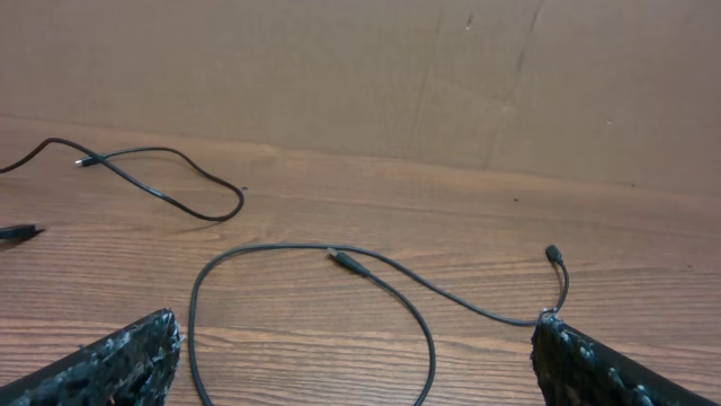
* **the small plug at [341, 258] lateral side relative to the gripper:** left
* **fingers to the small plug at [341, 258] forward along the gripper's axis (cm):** 23.9
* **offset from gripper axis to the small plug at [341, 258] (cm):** left by 2.0, down by 14.2
